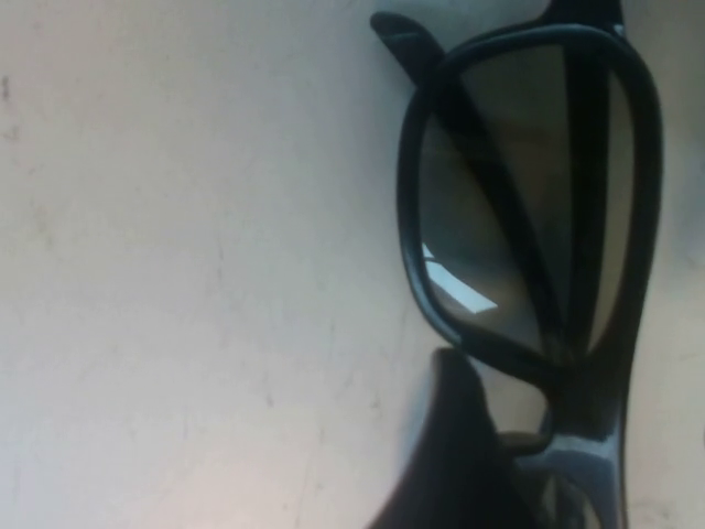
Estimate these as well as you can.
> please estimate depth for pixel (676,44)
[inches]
5.3 in
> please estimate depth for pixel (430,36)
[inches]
5.4 in
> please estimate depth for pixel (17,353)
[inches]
5.9 in
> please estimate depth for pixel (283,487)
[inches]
6.5 in
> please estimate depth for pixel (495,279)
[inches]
5.6 in
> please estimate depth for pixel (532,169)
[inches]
5.5 in
